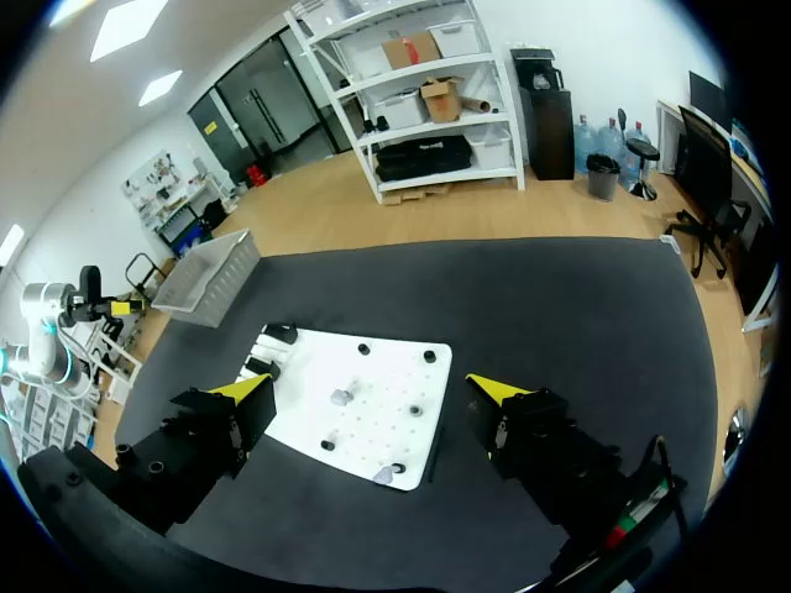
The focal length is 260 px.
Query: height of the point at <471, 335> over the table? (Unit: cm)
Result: 0.0 cm
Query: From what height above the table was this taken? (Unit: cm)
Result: 26.3 cm
